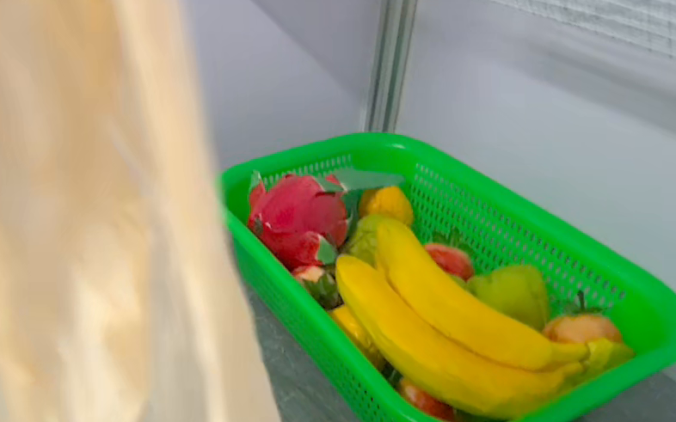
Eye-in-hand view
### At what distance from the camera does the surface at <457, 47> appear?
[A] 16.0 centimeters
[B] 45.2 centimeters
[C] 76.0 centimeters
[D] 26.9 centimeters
C

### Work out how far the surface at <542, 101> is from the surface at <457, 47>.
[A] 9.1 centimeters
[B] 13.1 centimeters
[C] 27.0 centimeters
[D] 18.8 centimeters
B

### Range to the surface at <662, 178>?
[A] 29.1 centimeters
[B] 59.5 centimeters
B

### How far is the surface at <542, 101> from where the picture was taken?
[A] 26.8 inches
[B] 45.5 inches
A

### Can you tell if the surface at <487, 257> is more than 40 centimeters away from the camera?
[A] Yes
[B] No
A

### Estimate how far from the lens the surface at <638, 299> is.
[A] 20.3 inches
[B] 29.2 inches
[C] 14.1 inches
A

